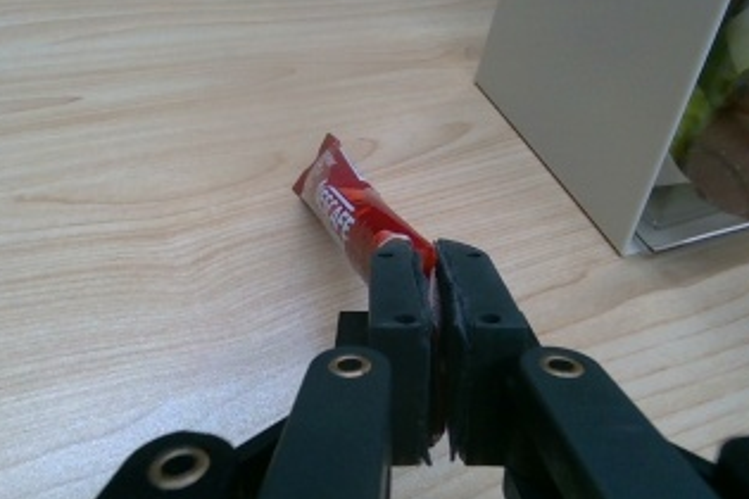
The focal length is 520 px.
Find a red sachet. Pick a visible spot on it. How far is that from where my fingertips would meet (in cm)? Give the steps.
Where the fingertips would meet: at (417, 291), depth ~ 11.4 cm
Red sachet: at (343, 200), depth ~ 16.2 cm
Ahead = object depth - fingertip depth = 16.2 - 11.4 = 4.8 cm
Right of the fingertips ~ -1.9 cm
Down from the fingertips ~ -2.5 cm
Total distance = sqrt(ahead**2 + right**2 + down**2) = sqrt(4.8**2 + (-1.9)**2 + (-2.5)**2) = 5.7 cm
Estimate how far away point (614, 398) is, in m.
0.065
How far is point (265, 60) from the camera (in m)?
0.260
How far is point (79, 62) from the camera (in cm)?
23.9
